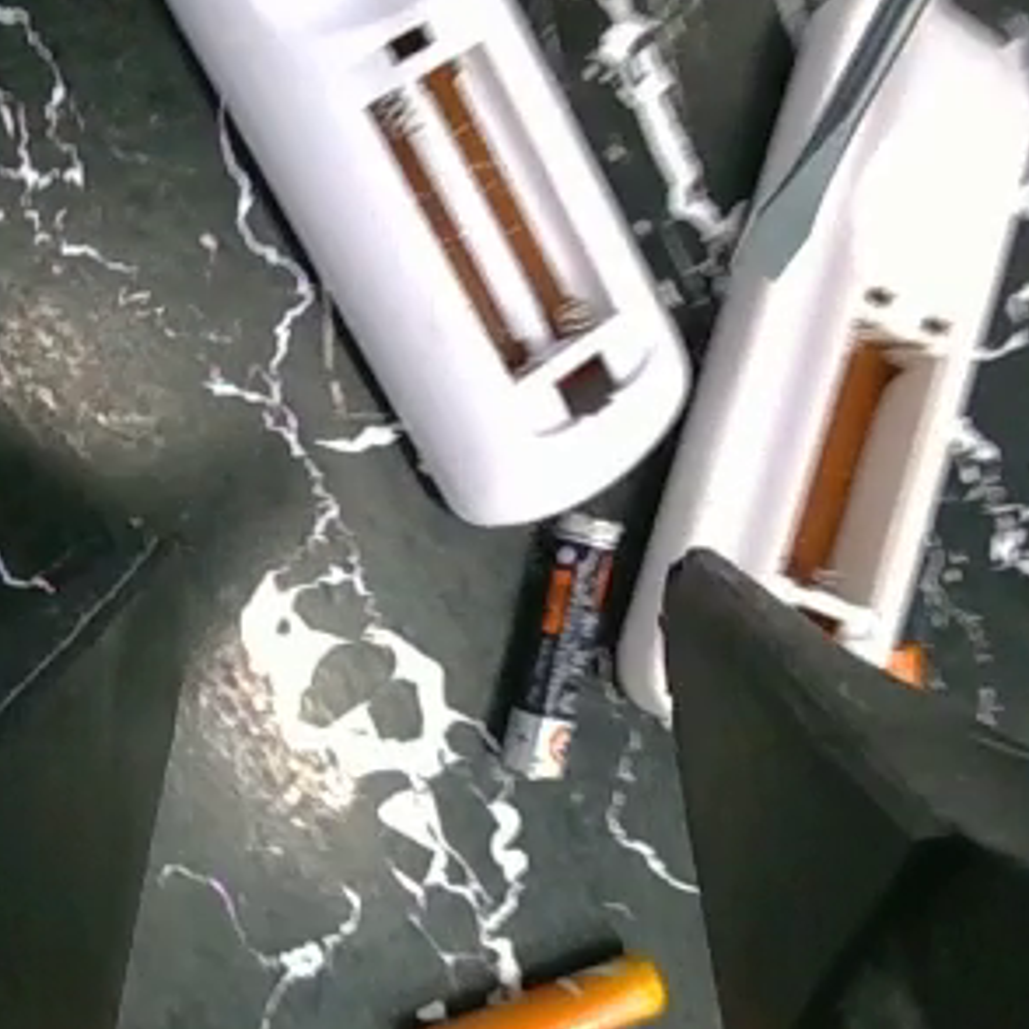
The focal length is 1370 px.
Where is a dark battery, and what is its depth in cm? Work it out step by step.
Pixel: (582, 544)
Opposite edges: (530, 778), (591, 519)
Apparent size = √((591 − 530)² + (778 − 519)²) = 266 px
Physical size ≈ 4.3 cm
Distance = focal length × physical size / apparent size = 1370 × 4.3 / 266 = 22.1 cm
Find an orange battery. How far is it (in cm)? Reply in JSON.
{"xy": [551, 1020], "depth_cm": 22.0}
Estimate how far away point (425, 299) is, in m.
0.197
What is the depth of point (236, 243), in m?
0.201
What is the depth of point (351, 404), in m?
0.210
